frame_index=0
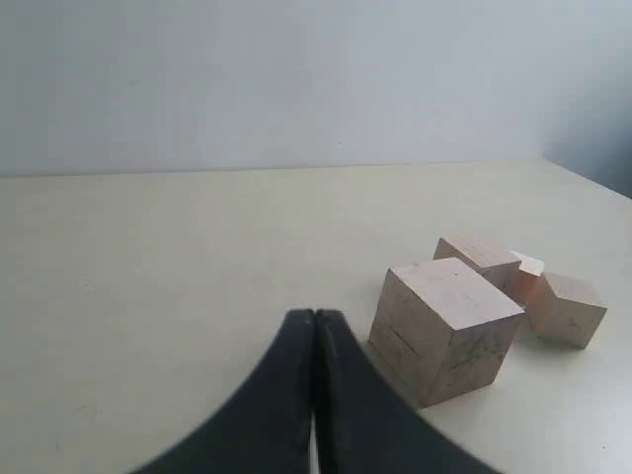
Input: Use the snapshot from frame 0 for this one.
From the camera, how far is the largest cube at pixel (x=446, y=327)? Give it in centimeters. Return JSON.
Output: {"answer_cm": 35.0}
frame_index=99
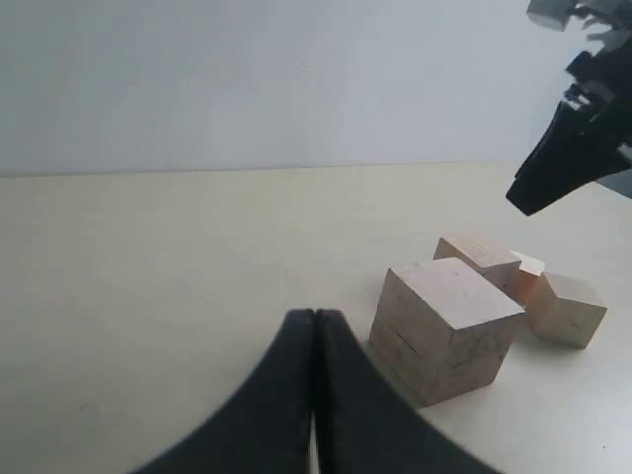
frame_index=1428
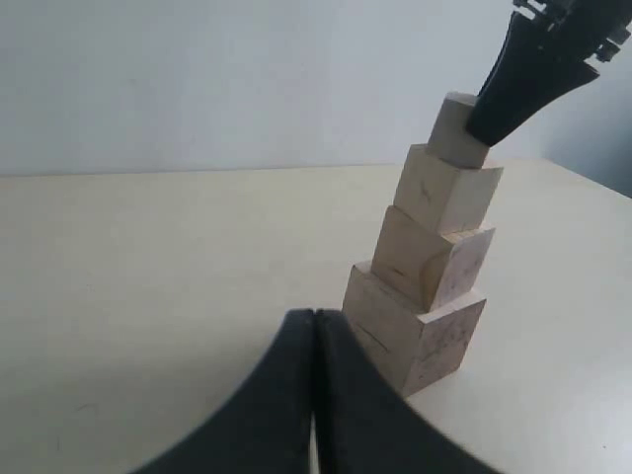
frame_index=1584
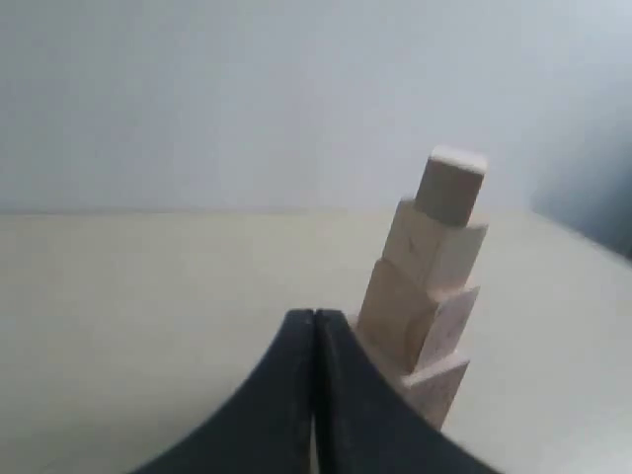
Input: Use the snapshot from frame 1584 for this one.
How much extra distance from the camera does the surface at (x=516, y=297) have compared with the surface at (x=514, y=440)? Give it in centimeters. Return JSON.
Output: {"answer_cm": 26.8}
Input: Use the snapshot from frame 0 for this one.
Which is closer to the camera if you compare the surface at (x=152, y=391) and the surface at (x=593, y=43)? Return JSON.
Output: {"answer": "surface at (x=152, y=391)"}
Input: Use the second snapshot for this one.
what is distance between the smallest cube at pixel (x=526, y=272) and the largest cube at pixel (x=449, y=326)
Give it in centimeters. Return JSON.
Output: {"answer_cm": 21.6}
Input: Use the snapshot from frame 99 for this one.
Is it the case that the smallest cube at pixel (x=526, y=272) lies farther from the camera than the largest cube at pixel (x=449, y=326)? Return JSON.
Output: {"answer": true}
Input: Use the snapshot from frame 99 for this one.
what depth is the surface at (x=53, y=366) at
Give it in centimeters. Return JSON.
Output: {"answer_cm": 36.3}
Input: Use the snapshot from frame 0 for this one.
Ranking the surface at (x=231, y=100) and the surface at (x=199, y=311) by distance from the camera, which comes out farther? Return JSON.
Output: {"answer": "surface at (x=231, y=100)"}
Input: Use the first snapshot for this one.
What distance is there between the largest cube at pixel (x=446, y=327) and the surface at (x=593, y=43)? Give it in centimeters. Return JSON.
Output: {"answer_cm": 89.0}
